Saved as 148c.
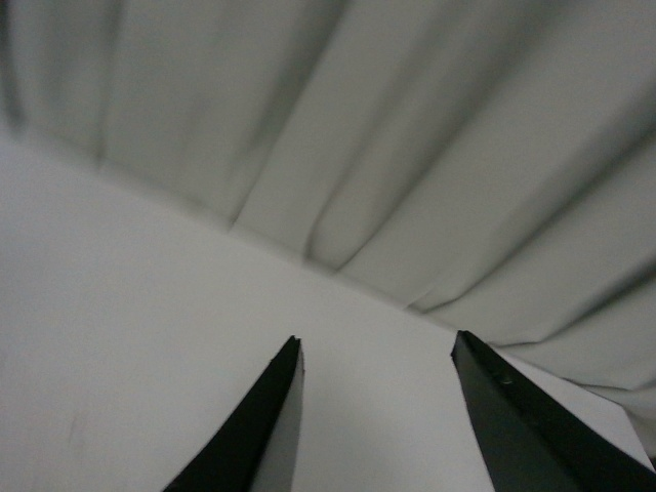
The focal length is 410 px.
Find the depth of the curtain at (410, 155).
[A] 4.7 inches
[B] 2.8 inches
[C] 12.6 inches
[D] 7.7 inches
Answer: C
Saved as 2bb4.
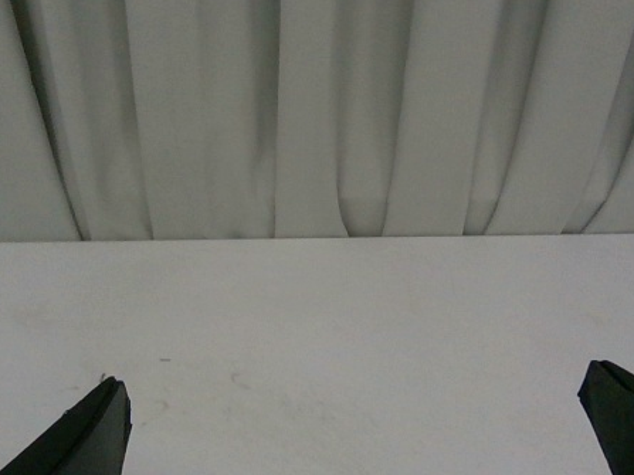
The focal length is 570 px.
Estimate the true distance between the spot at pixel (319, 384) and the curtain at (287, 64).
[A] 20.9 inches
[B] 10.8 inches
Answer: B
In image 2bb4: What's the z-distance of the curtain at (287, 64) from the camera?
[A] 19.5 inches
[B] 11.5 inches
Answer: A
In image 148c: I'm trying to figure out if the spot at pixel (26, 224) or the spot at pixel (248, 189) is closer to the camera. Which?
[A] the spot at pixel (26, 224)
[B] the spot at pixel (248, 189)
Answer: A
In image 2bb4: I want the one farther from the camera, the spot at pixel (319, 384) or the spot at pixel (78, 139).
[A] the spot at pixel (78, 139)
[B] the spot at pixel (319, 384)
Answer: A
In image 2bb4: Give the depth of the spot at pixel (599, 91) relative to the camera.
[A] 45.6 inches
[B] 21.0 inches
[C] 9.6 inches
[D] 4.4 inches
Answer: B
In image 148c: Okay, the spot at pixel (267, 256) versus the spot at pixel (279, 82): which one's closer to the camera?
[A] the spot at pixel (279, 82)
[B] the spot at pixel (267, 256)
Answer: A
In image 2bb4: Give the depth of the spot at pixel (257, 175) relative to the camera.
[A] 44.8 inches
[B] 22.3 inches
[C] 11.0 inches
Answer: B
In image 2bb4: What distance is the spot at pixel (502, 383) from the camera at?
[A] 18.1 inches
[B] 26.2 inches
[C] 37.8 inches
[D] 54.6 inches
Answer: A
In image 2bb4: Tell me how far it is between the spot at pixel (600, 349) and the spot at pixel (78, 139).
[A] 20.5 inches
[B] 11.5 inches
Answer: A
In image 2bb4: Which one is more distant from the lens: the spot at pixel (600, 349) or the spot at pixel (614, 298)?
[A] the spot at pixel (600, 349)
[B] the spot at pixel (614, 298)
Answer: B
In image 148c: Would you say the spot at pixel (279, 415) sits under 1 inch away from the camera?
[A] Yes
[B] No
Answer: B
